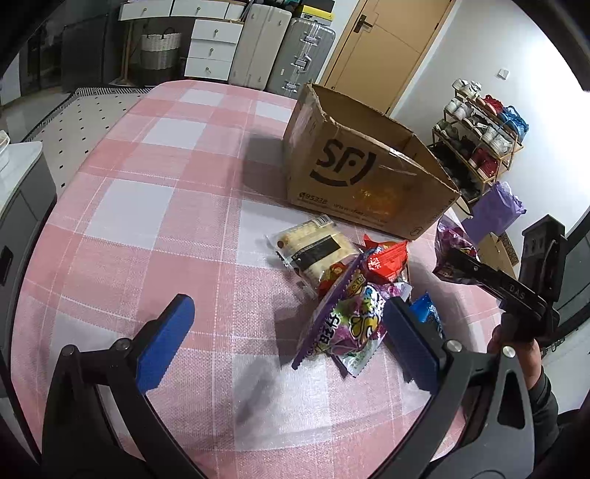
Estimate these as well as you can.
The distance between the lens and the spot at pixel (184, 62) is 148.0 cm.
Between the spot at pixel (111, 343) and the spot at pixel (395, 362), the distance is 27.9 cm.
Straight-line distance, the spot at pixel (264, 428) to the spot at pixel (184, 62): 240.2 cm.
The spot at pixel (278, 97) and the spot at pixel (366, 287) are 57.2 cm apart.
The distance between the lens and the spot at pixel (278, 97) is 54.9 cm.
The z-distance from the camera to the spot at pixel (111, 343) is 12.8 cm.
